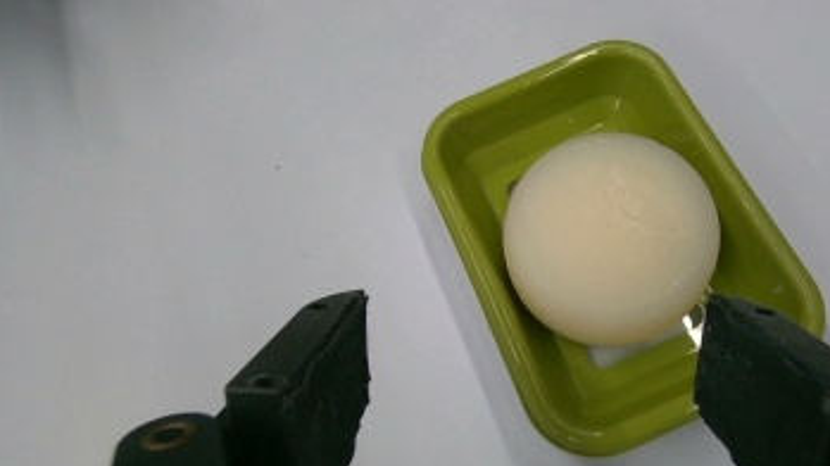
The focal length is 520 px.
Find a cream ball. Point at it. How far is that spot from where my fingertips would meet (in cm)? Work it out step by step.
Where the fingertips would meet: at (522, 315), depth ≈ 11.2 cm
Cream ball: at (610, 219), depth ≈ 15.0 cm
Ahead = object depth − fingertip depth = 15.0 − 11.2 = 3.8 cm
Right of the fingertips ≈ 2.8 cm
Down from the fingertips ≈ -2.5 cm
Total distance = √(ahead² + right² + down²) = √(3.8² + 2.8² + (-2.5)²) = 5.3 cm
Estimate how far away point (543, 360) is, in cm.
16.1
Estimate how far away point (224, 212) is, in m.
0.226
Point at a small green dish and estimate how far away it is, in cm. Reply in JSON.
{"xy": [602, 407], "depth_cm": 16.6}
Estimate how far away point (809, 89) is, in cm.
20.8
